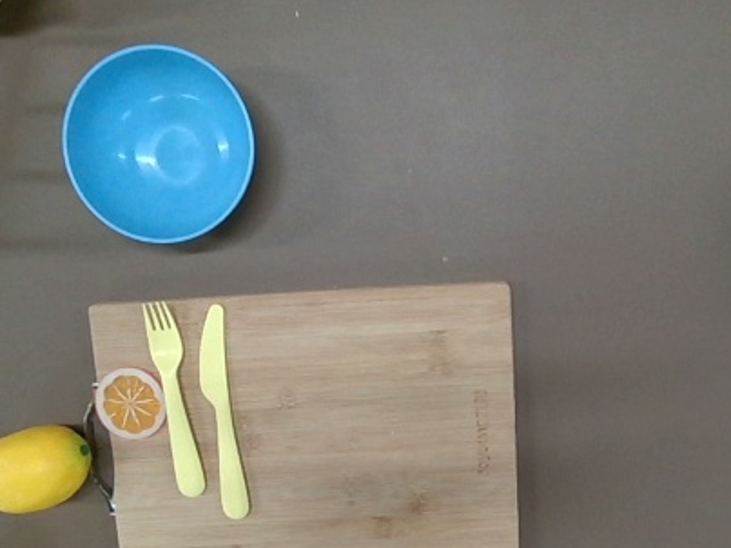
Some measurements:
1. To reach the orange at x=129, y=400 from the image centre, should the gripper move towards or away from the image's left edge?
Towards
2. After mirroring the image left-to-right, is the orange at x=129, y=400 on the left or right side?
Right
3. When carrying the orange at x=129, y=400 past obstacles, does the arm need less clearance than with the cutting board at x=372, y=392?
Yes
